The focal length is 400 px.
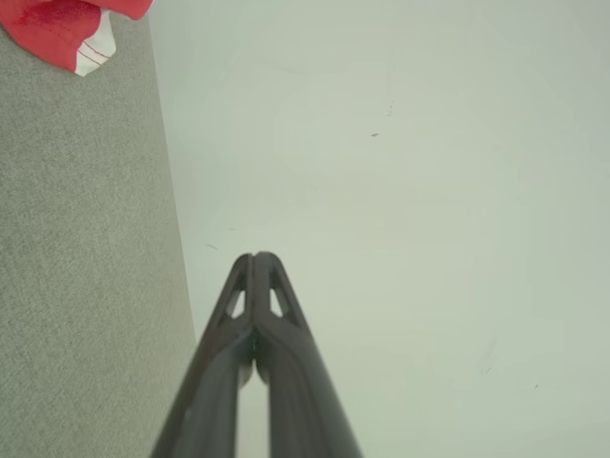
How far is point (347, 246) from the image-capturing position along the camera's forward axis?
0.561m

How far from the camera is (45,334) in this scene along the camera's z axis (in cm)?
17.8

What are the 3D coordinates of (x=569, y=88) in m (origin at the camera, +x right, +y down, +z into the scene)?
(0.311, -0.165, 0.514)

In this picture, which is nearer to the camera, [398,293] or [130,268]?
[130,268]

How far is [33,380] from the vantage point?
168 millimetres

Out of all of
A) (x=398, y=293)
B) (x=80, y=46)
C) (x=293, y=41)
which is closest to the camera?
(x=80, y=46)

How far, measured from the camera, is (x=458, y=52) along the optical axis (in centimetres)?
49.5

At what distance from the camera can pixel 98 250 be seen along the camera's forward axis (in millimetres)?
235

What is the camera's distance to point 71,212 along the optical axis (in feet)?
0.670

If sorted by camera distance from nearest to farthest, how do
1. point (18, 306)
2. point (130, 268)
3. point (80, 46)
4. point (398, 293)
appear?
point (18, 306) < point (80, 46) < point (130, 268) < point (398, 293)

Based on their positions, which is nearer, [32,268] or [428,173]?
[32,268]

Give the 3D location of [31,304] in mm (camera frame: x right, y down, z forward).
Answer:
(-129, 35, 169)

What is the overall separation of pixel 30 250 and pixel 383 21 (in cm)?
44.8

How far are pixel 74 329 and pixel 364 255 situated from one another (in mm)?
420

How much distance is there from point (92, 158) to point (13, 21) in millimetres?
90

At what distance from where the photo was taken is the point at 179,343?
1.361 ft

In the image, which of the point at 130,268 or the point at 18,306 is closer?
the point at 18,306

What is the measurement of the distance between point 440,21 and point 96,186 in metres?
0.428

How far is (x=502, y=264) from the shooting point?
582mm

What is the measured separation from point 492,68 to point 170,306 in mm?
457

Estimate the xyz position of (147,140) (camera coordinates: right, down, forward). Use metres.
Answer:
(-0.139, -0.079, 0.343)

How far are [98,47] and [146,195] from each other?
139 mm

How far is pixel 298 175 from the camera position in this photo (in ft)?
1.744
